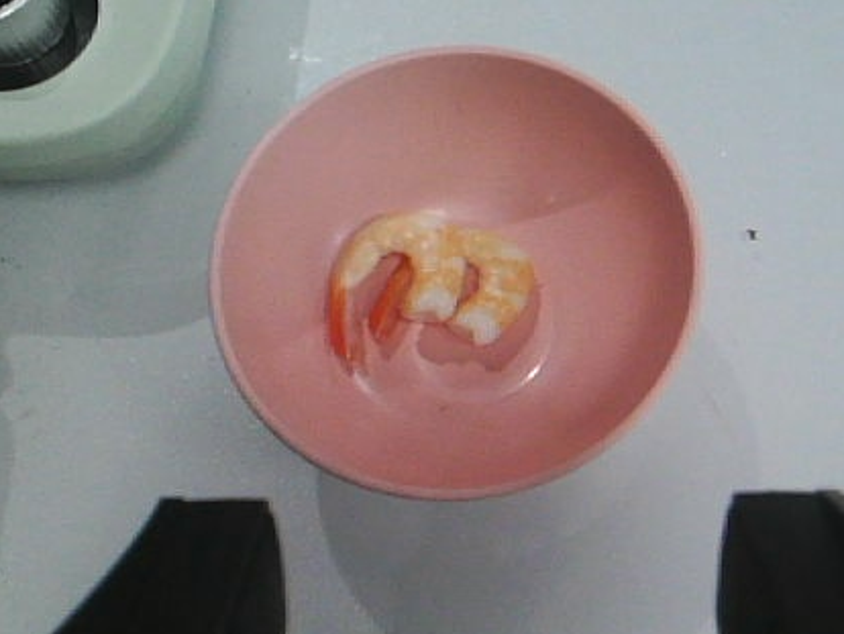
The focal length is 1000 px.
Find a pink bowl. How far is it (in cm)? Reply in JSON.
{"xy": [500, 139], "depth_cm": 31.7}
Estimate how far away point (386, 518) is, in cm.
30.8
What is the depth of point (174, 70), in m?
0.313
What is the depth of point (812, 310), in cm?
32.4
